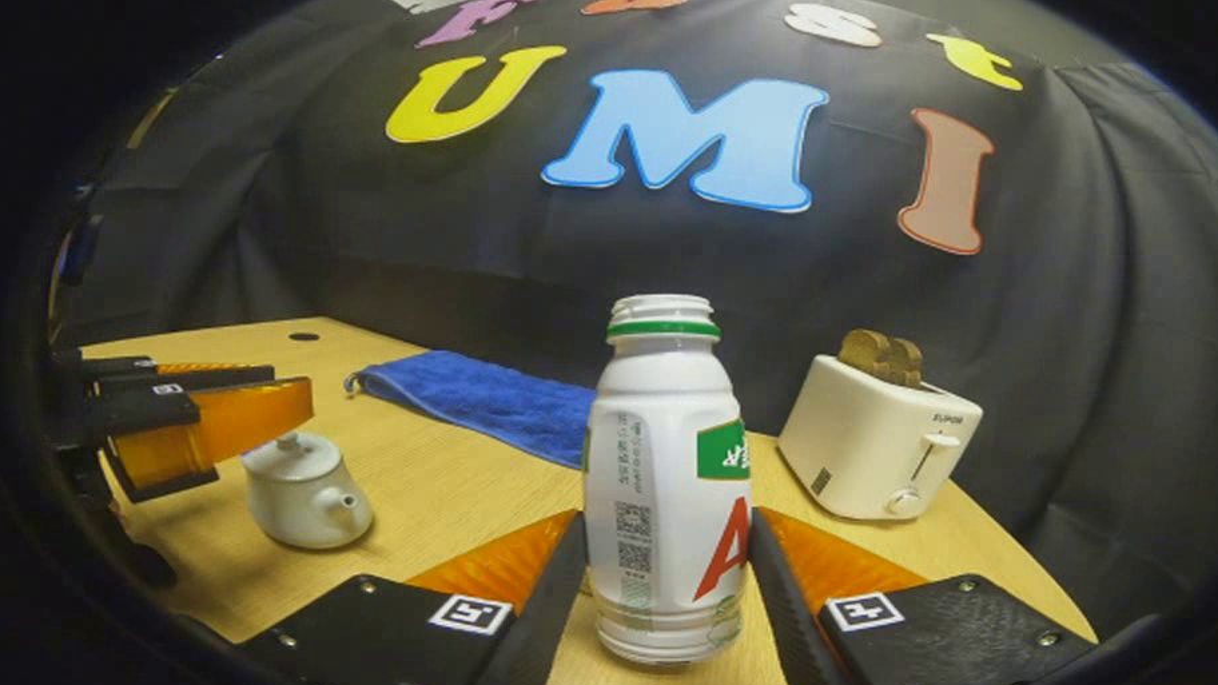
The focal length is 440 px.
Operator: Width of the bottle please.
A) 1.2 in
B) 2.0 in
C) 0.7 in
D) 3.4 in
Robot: B
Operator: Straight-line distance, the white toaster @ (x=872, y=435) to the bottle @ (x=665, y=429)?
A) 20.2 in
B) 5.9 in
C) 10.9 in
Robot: C
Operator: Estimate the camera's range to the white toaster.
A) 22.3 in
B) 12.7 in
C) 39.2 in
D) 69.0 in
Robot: B
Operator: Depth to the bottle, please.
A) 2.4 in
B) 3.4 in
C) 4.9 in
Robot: C
